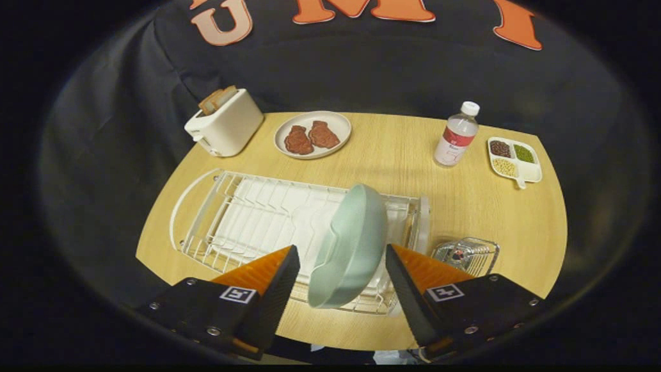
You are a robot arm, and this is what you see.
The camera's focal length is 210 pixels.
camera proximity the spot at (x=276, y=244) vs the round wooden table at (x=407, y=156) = spot at (x=276, y=244)
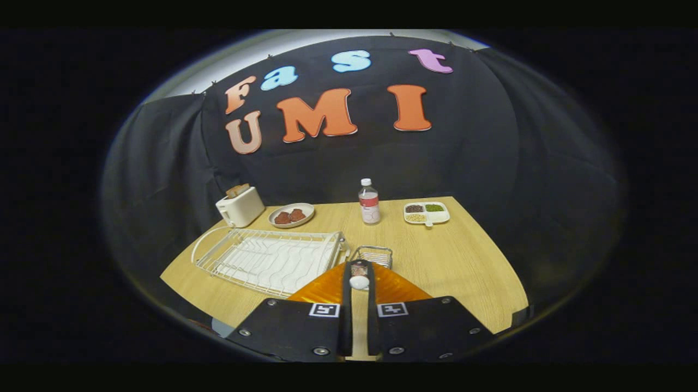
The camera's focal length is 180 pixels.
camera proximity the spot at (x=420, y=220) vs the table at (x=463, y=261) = table at (x=463, y=261)
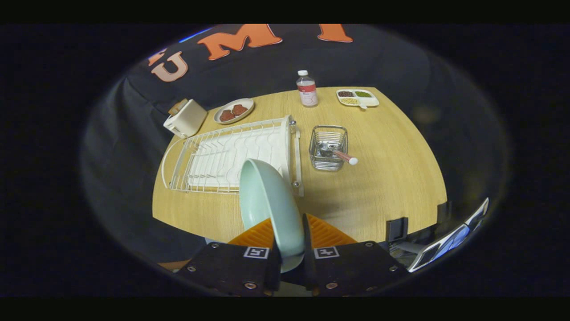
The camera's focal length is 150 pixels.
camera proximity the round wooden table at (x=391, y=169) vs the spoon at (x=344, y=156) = spoon
